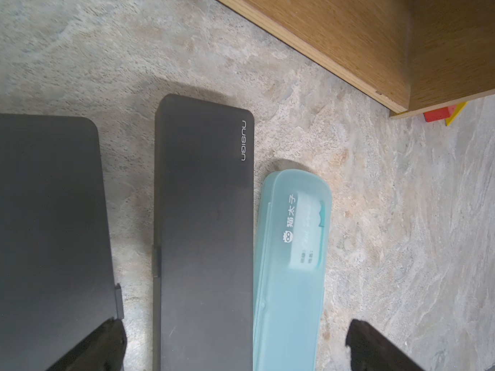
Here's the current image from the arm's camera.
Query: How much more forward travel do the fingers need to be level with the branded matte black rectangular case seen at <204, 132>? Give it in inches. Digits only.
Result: 3.8
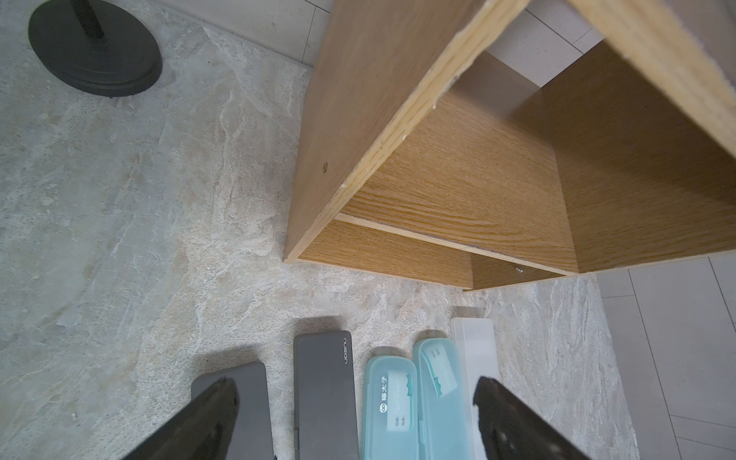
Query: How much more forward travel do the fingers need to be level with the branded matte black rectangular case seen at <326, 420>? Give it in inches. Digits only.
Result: 4.2
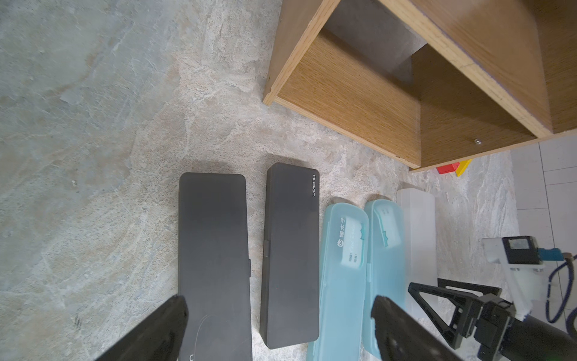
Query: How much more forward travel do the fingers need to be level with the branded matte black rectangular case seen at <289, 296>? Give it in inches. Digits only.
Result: 3.6
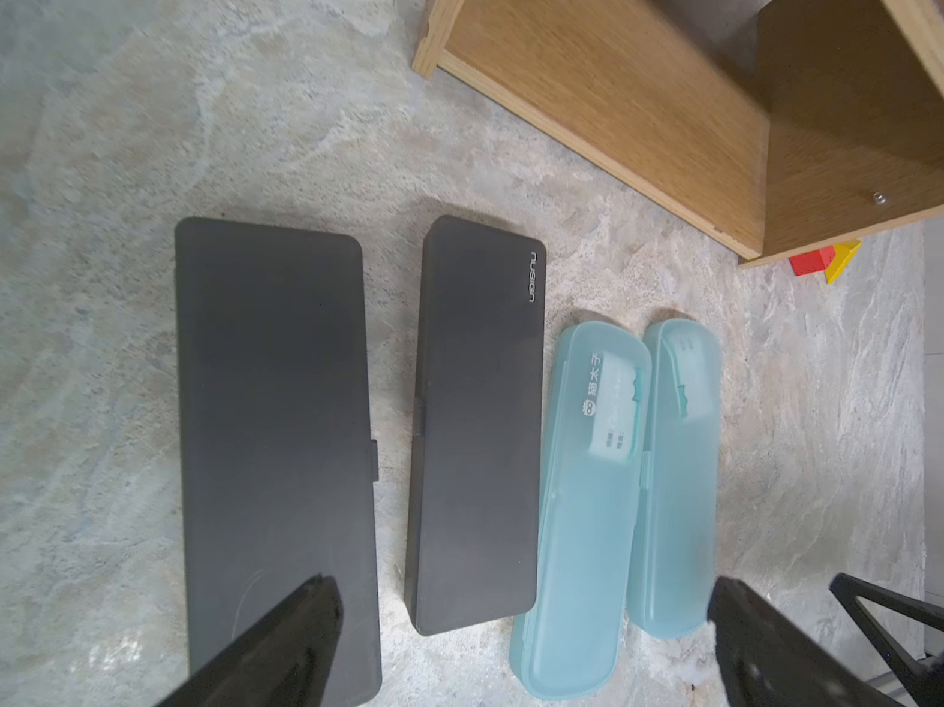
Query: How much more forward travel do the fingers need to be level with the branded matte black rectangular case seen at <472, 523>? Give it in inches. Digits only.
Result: 3.4
